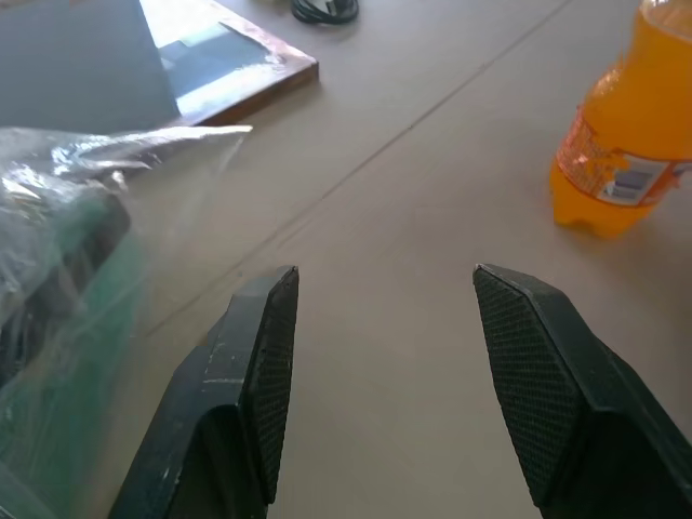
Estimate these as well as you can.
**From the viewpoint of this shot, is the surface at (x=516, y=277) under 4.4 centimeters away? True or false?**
False.

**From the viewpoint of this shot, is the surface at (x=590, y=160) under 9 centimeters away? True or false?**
False.

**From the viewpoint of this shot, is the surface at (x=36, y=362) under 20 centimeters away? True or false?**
True.

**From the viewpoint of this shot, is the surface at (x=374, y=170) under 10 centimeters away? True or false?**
False.

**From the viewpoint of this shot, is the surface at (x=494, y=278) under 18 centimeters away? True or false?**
True.

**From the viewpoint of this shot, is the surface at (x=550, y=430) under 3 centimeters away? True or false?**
False.

